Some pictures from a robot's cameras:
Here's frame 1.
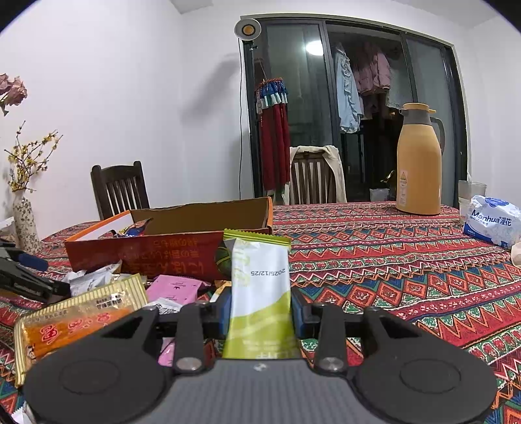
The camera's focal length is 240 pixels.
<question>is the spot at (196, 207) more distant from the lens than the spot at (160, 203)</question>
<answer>No</answer>
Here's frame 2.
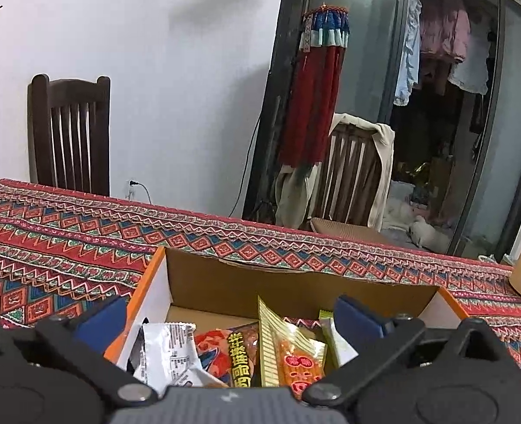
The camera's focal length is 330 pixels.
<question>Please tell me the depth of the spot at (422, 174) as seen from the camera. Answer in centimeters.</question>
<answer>364.2 cm from the camera.</answer>
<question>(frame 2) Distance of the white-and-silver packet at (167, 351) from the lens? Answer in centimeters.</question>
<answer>I'd estimate 21.1 cm.</answer>
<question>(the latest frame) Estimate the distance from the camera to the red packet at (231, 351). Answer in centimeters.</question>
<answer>22.3 cm from the camera.</answer>
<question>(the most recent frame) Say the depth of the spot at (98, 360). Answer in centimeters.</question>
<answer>Somewhere near 6.6 cm.</answer>
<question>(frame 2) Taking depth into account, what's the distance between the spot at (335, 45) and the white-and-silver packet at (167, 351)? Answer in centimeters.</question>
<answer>Around 141.2 cm.</answer>
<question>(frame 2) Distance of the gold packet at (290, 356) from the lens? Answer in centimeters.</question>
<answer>25.3 cm.</answer>
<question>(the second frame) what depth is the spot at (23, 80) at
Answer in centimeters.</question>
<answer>It's 55.3 cm away.</answer>
